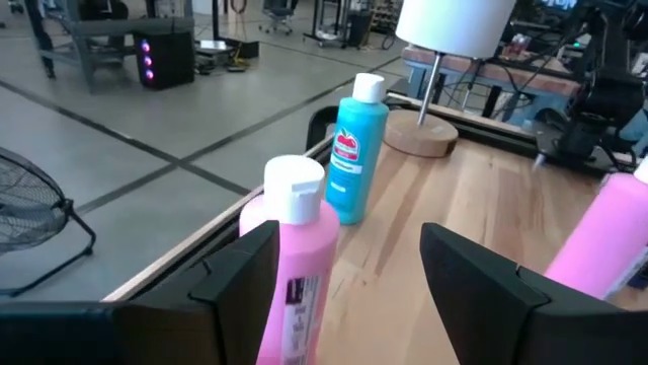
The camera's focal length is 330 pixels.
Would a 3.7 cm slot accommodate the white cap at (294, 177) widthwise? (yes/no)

yes

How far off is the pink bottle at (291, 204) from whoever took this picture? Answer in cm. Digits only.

14.4

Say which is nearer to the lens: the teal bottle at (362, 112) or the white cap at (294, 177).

white cap

